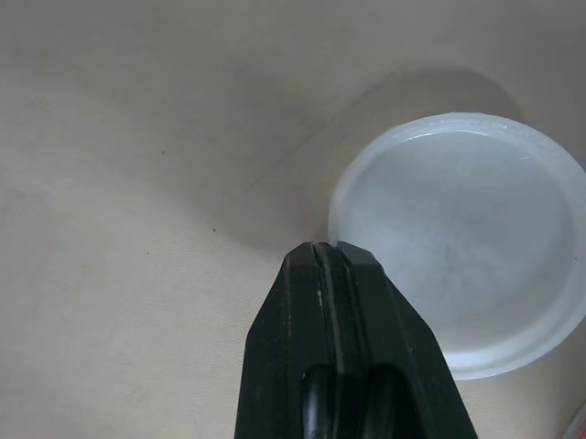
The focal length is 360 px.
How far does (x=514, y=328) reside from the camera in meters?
0.101

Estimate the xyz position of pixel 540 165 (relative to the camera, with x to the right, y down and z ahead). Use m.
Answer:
(0.064, -0.015, 0.093)

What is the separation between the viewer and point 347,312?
0.210ft

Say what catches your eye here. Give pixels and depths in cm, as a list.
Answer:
- lid [457, 238]: 10.0 cm

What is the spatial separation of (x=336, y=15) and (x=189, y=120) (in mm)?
51

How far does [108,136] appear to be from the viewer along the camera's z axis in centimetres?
10.6

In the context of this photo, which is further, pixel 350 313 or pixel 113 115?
pixel 113 115

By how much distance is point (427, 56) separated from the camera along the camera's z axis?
0.333 ft

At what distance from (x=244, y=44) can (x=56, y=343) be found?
11.1 centimetres

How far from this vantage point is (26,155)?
107 millimetres

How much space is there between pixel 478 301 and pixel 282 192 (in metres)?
0.064

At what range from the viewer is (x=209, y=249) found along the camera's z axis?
0.110m

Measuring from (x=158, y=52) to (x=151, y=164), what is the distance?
0.032m

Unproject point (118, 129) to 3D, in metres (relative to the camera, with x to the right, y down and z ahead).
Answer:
(-0.052, -0.027, 0.105)

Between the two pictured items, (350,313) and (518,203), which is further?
(518,203)

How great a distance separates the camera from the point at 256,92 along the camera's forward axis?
10.3cm

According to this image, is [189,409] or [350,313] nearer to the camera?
[350,313]

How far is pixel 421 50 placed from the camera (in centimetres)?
10.1
